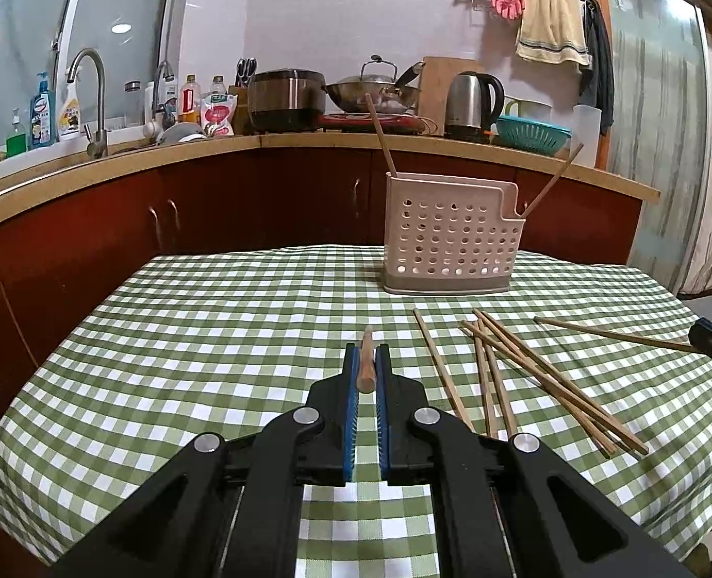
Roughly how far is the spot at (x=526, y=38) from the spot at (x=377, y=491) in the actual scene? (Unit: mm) approx. 1417 millimeters
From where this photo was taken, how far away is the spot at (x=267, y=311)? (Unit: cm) approx. 36.5 centimeters
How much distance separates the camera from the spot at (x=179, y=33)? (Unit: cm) approx. 90.3 centimeters
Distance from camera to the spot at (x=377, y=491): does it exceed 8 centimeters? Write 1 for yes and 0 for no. 1
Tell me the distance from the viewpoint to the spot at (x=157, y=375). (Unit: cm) approx. 25.5 centimeters
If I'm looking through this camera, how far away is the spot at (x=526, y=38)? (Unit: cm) approx. 80.5 centimeters
